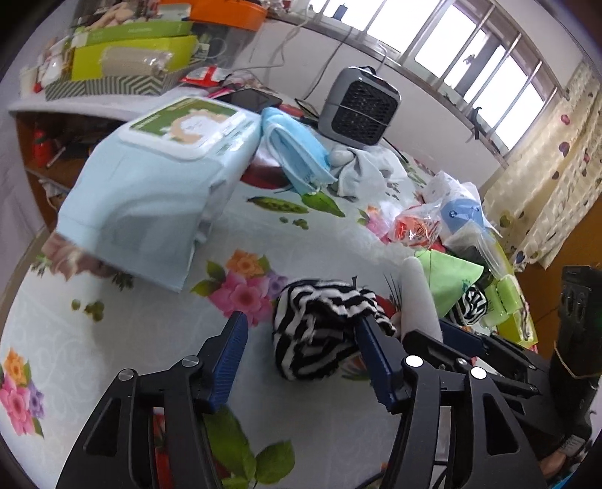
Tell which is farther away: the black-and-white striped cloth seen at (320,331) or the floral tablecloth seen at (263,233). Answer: floral tablecloth
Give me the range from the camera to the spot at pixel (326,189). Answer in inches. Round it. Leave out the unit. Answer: 9
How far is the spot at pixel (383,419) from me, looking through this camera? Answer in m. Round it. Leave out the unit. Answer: 0.12
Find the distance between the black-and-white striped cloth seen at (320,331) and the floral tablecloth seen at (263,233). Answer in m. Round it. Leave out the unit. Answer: 0.09
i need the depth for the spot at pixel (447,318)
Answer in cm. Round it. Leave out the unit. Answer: 20
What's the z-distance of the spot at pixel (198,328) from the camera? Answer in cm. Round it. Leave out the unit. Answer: 11
